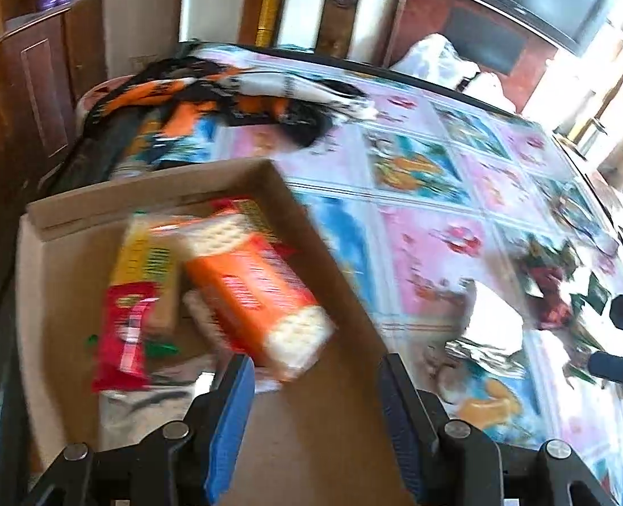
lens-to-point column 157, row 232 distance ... 22.6 centimetres
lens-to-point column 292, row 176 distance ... 34.2 centimetres
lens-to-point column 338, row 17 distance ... 89.7 centimetres
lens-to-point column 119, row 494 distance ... 5.8 centimetres
